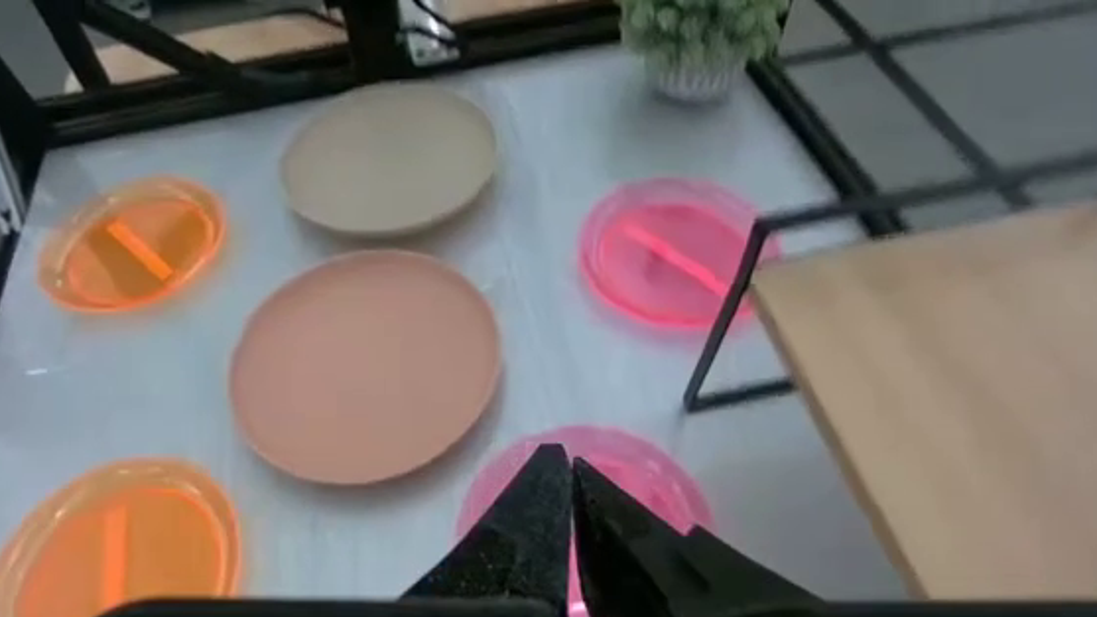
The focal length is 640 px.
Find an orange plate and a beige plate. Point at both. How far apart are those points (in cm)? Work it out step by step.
Orange plate: at (129, 539), depth: about 40.8 cm
Beige plate: at (387, 166), depth: about 60.0 cm
Gap in the image plane: about 32.5 cm
Depth gap = 60.0 - 40.8 = 19.2 cm
Distance = sqrt(gap in the image plane^2 + depth gap^2) = sqrt(32.5^2 + 19.2^2) = 37.7 cm
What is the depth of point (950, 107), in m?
1.658
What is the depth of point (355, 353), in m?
0.482
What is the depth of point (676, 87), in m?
0.592
